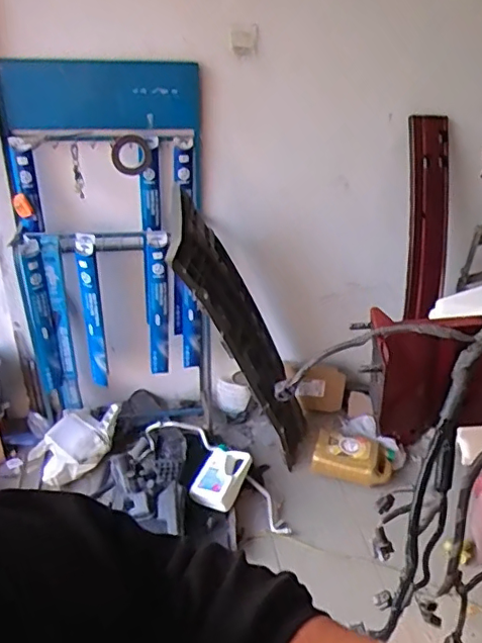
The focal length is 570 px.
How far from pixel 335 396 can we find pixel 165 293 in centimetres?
91.1

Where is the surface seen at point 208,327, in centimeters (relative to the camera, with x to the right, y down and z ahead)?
(-11.1, 1.9, 194.2)

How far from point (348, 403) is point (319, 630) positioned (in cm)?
213.3

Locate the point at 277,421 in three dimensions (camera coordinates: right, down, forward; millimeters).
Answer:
(129, 354, 2011)

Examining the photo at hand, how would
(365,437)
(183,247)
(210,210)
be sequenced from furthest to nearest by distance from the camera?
1. (365,437)
2. (210,210)
3. (183,247)

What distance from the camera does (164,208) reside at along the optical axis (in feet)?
6.046

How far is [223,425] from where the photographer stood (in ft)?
7.338

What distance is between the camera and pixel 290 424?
2.078 meters

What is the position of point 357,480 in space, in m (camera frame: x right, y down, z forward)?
(0.401, 0.550, 1.950)

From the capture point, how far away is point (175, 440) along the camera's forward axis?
1.996m

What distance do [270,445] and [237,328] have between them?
25.89 inches

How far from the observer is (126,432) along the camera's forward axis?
206.8 centimetres

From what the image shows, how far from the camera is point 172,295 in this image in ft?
6.118

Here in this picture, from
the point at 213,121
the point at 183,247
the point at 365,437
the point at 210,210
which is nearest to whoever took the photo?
the point at 183,247

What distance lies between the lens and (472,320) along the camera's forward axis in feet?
1.857

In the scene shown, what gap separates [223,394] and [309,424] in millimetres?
388

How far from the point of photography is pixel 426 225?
1947 mm

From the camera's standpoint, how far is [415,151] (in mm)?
1879

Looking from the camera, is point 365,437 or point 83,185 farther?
point 365,437

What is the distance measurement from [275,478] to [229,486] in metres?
0.221

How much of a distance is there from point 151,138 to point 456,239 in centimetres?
108.0

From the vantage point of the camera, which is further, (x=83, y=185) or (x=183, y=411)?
(x=183, y=411)
